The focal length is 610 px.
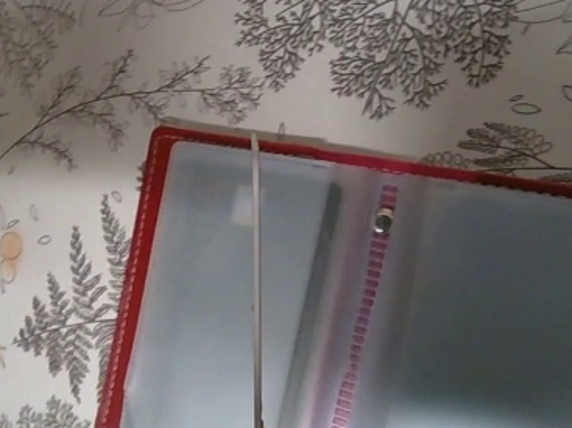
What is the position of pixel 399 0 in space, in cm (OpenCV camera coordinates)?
(3.0, -5.6, 16.3)

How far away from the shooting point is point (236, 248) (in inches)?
7.11

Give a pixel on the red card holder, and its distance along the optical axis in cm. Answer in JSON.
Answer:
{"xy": [147, 324], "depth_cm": 19.6}

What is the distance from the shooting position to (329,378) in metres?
0.162

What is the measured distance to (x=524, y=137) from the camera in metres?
0.146

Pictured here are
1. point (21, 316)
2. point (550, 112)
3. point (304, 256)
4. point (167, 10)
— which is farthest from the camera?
point (21, 316)

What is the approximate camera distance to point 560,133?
5.63 inches

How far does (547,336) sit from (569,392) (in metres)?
0.013

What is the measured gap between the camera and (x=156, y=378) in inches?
7.57

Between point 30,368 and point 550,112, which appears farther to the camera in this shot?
point 30,368

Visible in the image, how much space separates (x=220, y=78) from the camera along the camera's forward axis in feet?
0.620

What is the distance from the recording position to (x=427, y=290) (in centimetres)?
15.2

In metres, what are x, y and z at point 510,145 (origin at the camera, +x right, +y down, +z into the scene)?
(0.053, -0.016, 0.148)

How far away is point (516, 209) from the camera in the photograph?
0.145 meters

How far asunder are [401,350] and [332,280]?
25 millimetres

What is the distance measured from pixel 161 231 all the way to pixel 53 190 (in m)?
0.054

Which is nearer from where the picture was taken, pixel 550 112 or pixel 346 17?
pixel 550 112

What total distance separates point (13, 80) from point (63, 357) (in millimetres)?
112
